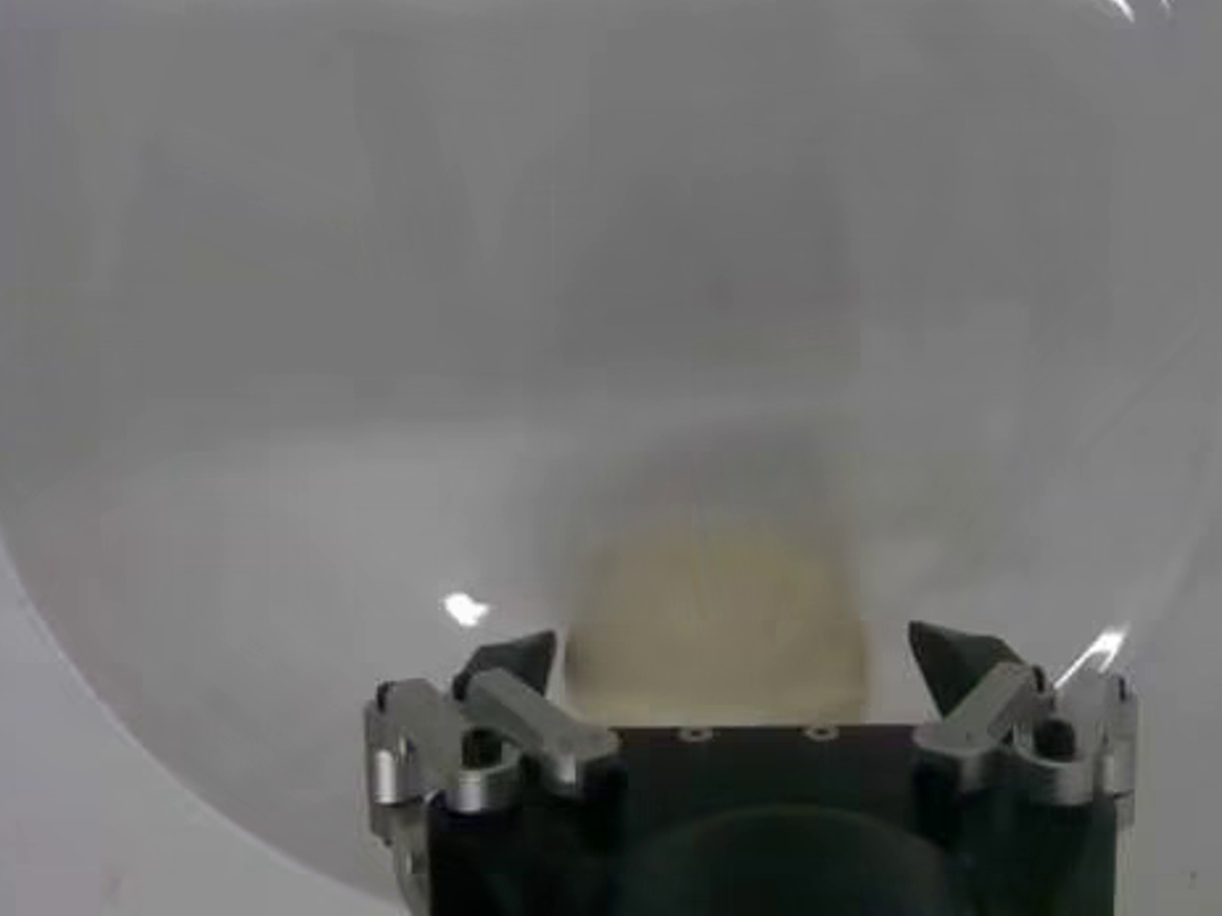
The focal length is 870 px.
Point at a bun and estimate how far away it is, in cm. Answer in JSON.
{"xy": [716, 621], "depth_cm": 23.7}
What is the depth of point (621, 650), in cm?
23.5
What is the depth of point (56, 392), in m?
0.199
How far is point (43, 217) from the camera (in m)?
0.192
